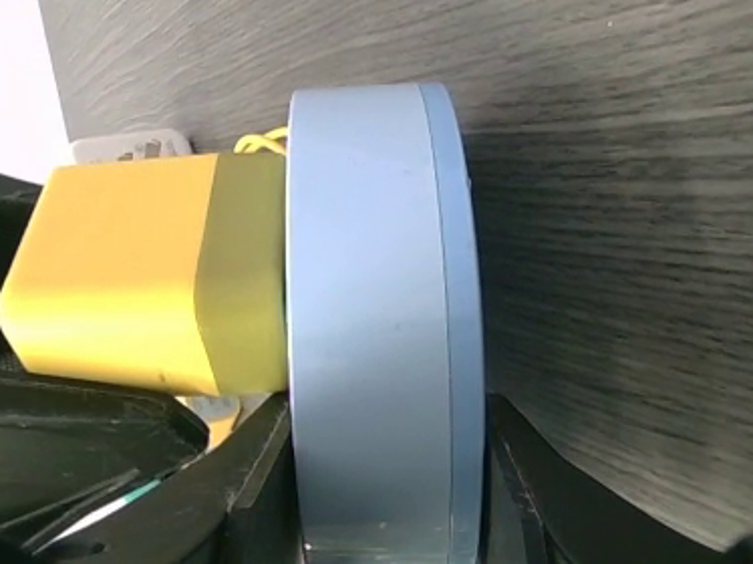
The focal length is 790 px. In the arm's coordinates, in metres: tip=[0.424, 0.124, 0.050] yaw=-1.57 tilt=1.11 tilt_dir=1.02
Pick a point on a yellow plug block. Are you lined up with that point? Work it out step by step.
Yellow plug block: at (145, 280)
Where the gripper would land, going straight down: (549, 361)
Offset right in the picture ≈ -0.006 m
Offset up in the picture ≈ 0.030 m
Picture right, in the arm's axes = (cos(yaw), sin(yaw)) = (cos(-1.57), sin(-1.57)) = (0.001, -1.000)
Picture up, in the arm's axes = (-sin(yaw), cos(yaw)) = (1.000, 0.001)
Move = offset right * picture right + offset up * picture up = -0.006 * (0.001, -1.000) + 0.030 * (1.000, 0.001) = (0.030, 0.006) m
Target = tip + move = (0.424, 0.124) + (0.030, 0.006) = (0.454, 0.130) m
Distance to move = sqrt(0.030^2 + 0.006^2) = 0.031 m
Lined up (within 0.02 m)? 0.031 >= 0.02, so no
